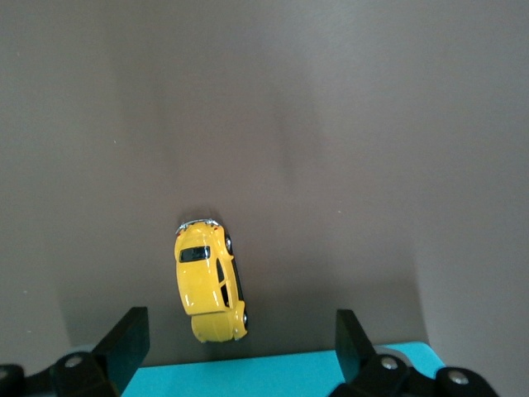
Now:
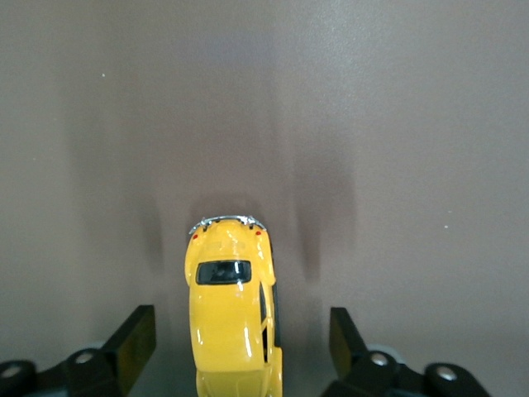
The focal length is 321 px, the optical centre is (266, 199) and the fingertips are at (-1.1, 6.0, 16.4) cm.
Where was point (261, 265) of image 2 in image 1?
[218, 248]
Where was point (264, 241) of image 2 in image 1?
[220, 233]
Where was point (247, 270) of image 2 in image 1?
[208, 251]
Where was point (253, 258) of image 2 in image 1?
[212, 244]
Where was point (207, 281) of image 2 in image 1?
[186, 260]
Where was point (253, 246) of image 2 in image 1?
[212, 237]
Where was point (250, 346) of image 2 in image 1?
[216, 297]
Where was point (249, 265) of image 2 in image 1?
[209, 248]
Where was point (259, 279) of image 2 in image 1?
[216, 257]
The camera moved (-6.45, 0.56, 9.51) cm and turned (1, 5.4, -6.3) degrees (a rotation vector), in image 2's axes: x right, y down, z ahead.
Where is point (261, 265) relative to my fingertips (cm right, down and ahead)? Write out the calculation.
Same point in image 1: (218, 248)
Lens distortion: small
Corrected for the turn = (218, 248) rotated by (-1, -5.4, 6.3) degrees = (181, 247)
Parallax in x = 181 - 261 = -80 px
Pixels from centre = 181 - 266 = -85 px
Depth = (focal length × move right - pixels from centre × move ahead) / parallax = (321 × (-6.45) - (-85) × 9.51) / (-80) = (-2070.45 - (-808.35)) / (-80) = -1262.1 / (-80) = 15.8 cm
Right of the camera = (x - centre x) × depth / focal length = (261 - 266) × 15.8 / 321 = -0.2 cm
Down from the camera = (y - centre y) × depth / focal length = (265 - 199) × 15.8 / 321 = 3.2 cm
Offset = (right, down, depth) - fingertips = (-0.2, 3.2, 15.8) - (-1.1, 6.0, 16.4) = (0.9, -2.8, -0.6) cm
If I closed now, would that point be between the fingertips? no
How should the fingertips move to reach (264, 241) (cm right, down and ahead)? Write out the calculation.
Same point in image 1: (220, 233)
Lens distortion: small
Corrected for the turn = (220, 233) rotated by (-1, -5.4, 6.3) degrees = (185, 232)
Parallax in x = 185 - 264 = -79 px
Pixels from centre = 185 - 266 = -81 px
Depth = (focal length × move right - pixels from centre × move ahead) / parallax = (321 × (-6.45) - (-81) × 9.51) / (-79) = (-2070.45 - (-770.31)) / (-79) = -1300.14 / (-79) = 16.5 cm
Right of the camera = (x - centre x) × depth / focal length = (264 - 266) × 16.5 / 321 = -0.1 cm
Down from the camera = (y - centre y) × depth / focal length = (241 - 199) × 16.5 / 321 = 2.2 cm
Offset = (right, down, depth) - fingertips = (-0.1, 2.2, 16.5) - (-1.1, 6.0, 16.4) = (1.0, -3.8, 0.1) cm
If I closed now, would that point be between the fingertips? no
